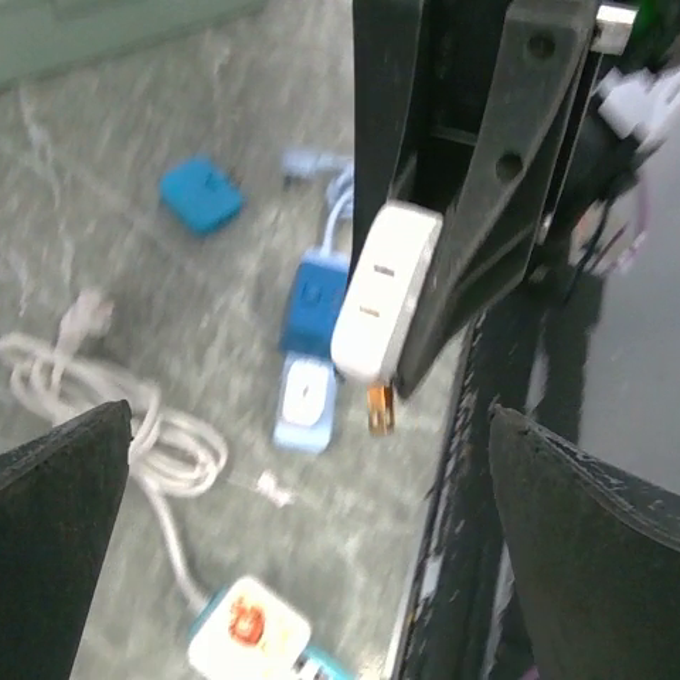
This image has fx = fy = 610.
direction to move the white plug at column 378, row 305 to reach the blue socket block at column 200, row 194, left or right: left
the depth move for the blue socket block at column 200, row 194 to reach the white plug, relative to the camera, is closer
The way the blue socket block at column 200, row 194 must go, vertically in the frame, to land at the white plug is down.
